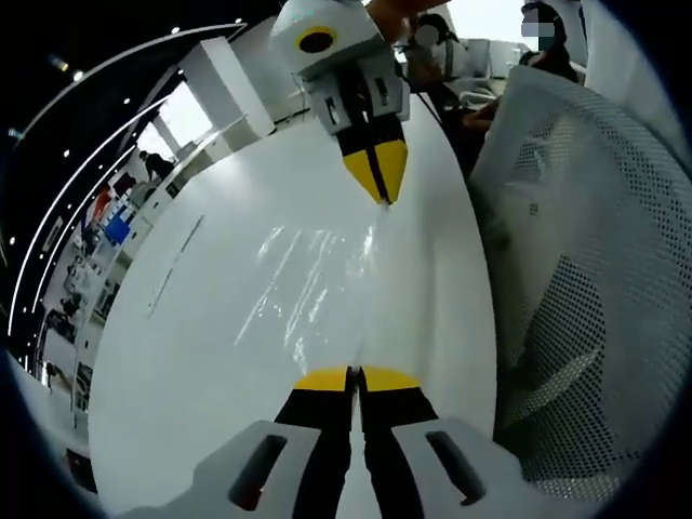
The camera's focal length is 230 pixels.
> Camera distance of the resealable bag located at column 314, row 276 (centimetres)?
24.9 cm
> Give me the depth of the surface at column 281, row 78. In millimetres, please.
3153 mm
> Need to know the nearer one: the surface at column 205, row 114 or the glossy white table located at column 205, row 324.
The glossy white table located at column 205, row 324
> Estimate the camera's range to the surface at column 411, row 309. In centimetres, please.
18.9 cm
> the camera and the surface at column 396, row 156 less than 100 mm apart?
No
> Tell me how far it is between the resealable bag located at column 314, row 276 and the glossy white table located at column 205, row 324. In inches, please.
7.0 in
